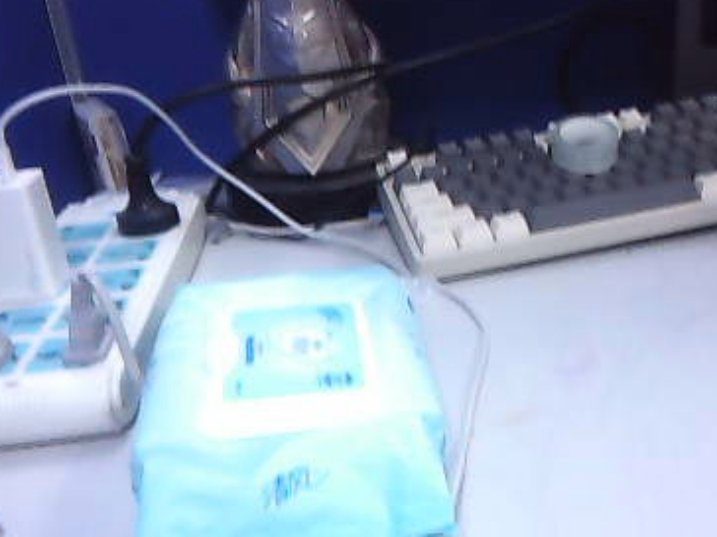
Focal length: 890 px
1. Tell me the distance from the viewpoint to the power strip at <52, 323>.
49.1 centimetres
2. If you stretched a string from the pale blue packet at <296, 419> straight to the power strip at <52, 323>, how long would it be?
19.3 centimetres
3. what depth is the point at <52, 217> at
52.7 centimetres
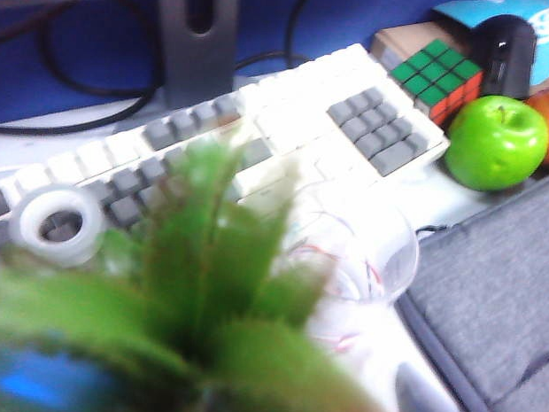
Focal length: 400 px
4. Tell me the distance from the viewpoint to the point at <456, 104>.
35.5 centimetres
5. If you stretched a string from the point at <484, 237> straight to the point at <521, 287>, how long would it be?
4.0 centimetres
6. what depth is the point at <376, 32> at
47.5 centimetres
